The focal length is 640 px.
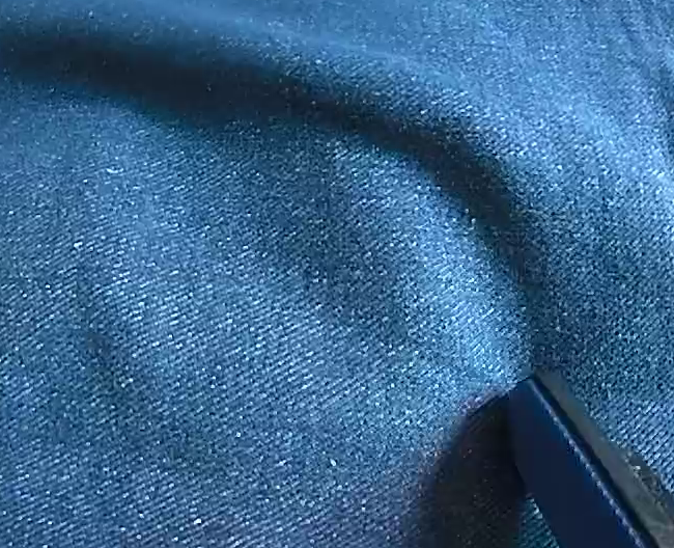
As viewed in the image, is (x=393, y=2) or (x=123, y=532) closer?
(x=123, y=532)

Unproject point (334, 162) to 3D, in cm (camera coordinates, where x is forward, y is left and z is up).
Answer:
(13.9, 0.0, 2.4)

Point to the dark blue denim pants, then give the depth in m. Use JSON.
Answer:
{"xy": [288, 197], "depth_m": 0.138}

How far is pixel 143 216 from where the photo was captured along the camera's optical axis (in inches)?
5.36

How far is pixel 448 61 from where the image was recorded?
5.79 inches

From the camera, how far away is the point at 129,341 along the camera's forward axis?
0.408ft

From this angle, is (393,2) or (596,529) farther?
(393,2)

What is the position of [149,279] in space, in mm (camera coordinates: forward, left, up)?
(130, 39, -1)

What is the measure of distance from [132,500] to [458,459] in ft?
0.205

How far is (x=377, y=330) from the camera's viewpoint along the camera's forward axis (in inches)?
4.98

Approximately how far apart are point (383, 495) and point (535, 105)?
0.092 metres

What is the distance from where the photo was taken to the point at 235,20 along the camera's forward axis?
0.501 ft

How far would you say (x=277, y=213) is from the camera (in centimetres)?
13.7

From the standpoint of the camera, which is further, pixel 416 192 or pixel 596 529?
pixel 416 192

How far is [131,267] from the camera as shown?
13.1 cm

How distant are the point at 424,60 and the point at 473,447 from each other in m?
0.089

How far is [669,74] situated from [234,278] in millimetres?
124

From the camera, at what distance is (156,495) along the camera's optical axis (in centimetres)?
11.4
